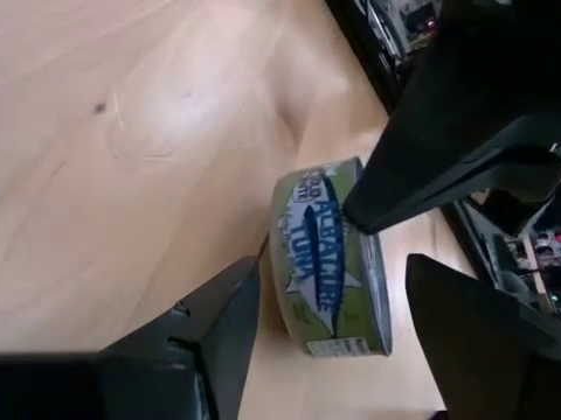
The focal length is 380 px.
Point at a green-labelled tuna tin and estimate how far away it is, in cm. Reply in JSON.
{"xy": [329, 264], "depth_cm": 12.5}
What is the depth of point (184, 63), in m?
0.15
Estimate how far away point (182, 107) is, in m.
0.14
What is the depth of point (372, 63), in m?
0.36
